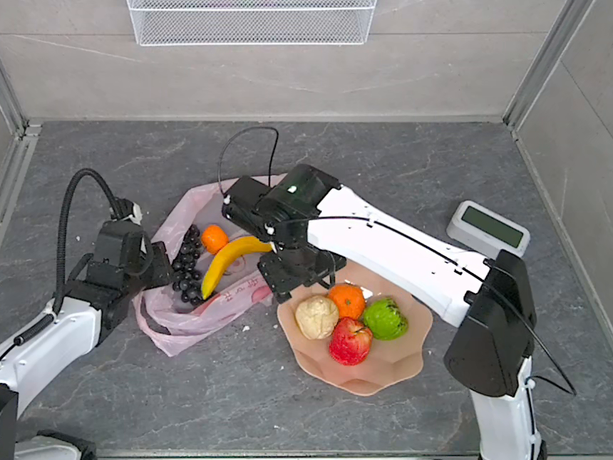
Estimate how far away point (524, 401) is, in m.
0.567
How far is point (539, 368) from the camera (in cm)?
87.1
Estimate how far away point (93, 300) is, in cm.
62.9
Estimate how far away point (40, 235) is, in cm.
103.7
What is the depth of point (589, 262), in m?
1.035
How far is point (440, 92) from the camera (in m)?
1.218
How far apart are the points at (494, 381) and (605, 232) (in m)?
0.655
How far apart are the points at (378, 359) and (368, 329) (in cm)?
5.8
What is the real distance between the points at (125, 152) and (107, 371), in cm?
48.5
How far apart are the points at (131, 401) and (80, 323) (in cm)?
31.6
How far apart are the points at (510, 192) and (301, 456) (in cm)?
69.1
